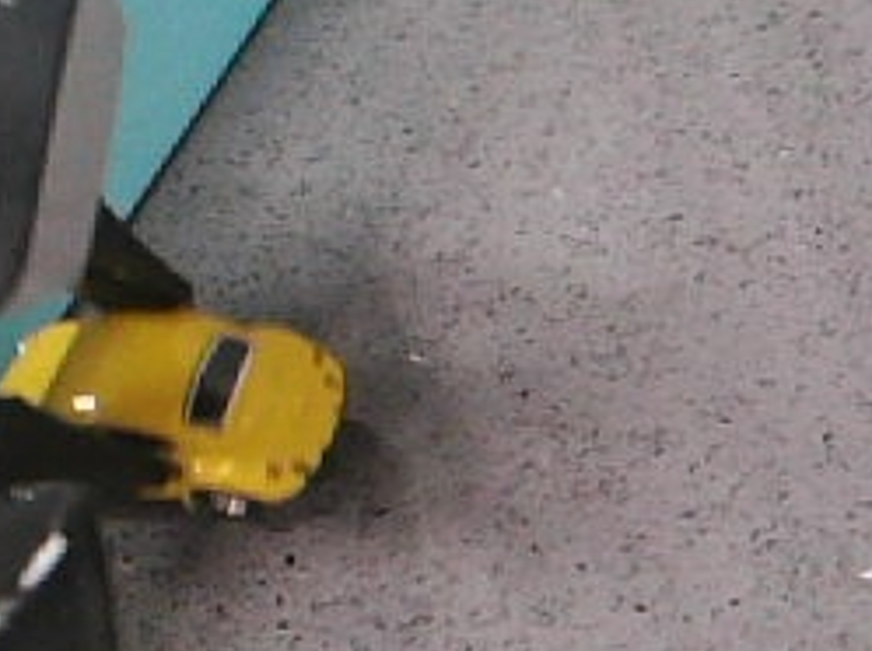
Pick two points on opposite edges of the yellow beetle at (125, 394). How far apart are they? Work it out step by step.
Real size ~ 8.5 cm
Edge pixels: (8, 372), (335, 435)
Size in the image = sqrt((335 - 8)**2 + (435 - 372)**2) = 333 px
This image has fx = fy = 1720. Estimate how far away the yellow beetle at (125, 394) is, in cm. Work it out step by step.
Depth = focal length * real size / size in the image = 1720 * 8.5 / 333 = 43.9 cm
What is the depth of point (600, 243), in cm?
47.9
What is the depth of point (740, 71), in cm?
50.8
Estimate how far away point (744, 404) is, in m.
0.427
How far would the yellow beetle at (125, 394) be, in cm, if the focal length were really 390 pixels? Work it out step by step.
Depth = focal length * real size / size in the image = 390 * 8.5 / 333 = 10.0 cm
